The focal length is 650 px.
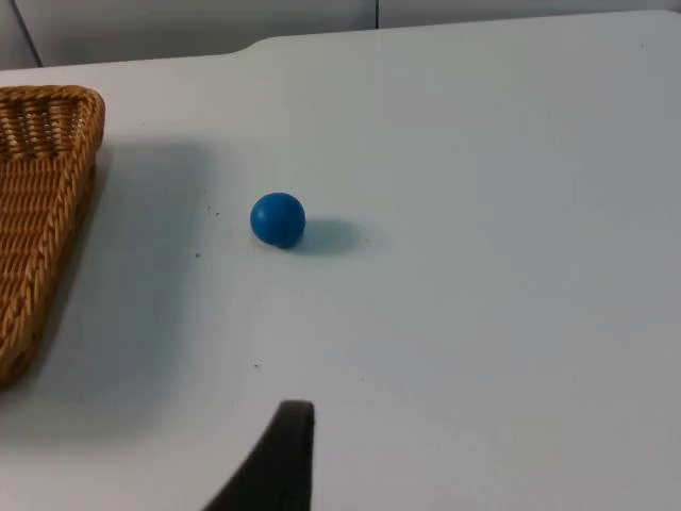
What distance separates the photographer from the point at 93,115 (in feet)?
1.815

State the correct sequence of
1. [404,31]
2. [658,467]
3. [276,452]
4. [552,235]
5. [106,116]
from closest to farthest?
[276,452] < [658,467] < [552,235] < [106,116] < [404,31]

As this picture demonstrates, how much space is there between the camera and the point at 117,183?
58.5cm

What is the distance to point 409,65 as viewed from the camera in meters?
0.689

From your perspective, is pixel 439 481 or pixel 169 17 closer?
pixel 439 481

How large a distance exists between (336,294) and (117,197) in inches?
8.87

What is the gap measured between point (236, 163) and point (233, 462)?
291 millimetres

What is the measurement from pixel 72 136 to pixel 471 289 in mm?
374

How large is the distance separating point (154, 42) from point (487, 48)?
0.380m

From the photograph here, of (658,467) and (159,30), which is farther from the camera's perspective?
(159,30)

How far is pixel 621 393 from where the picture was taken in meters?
0.426

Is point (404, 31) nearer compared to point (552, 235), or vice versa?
point (552, 235)

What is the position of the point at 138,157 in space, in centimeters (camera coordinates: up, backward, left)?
(10.9, -60.8, 18.7)

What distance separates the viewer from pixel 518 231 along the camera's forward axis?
525mm

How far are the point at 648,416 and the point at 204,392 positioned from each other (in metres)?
0.288

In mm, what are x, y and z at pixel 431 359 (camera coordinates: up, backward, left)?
(-59, -450, -64)

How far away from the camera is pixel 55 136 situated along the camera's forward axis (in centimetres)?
58.1

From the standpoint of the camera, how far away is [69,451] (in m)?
0.417

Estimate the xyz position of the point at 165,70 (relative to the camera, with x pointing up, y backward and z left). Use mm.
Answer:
(219, -702, 187)

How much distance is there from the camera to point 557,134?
0.602 m

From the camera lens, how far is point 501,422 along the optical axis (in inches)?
16.40

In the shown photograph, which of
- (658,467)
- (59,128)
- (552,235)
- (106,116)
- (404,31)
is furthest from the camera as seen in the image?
(404,31)

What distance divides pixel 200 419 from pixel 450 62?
1.517 ft
